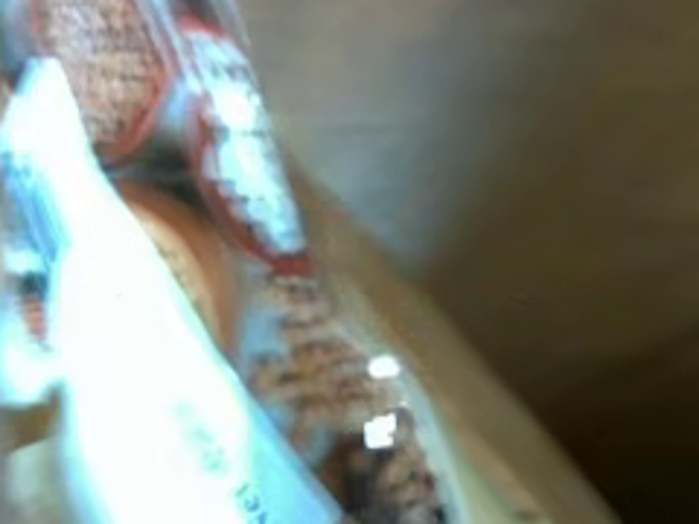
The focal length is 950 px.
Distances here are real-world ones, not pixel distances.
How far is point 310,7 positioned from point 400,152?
2.9cm

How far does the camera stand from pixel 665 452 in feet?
0.364

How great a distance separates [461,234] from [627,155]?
0.027m

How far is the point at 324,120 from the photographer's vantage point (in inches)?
5.90

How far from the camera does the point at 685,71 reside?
0.356 ft

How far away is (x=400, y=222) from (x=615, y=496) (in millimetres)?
50

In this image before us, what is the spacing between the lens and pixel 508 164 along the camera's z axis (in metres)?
0.126

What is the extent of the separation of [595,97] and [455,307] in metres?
0.035

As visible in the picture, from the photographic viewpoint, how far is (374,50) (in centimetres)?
14.2

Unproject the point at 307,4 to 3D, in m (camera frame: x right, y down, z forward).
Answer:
(-0.006, -0.040, 0.151)

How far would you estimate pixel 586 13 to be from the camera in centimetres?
11.7

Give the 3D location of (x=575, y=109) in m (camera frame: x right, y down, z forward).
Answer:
(0.029, -0.019, 0.119)

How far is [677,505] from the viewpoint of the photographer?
0.110 m

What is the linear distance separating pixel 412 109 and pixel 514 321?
34 millimetres

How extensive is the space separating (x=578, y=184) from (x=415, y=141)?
2.8cm

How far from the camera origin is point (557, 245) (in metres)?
0.121

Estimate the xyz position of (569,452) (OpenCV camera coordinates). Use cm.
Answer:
(2.9, 2.5, 12.0)

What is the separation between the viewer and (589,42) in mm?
117
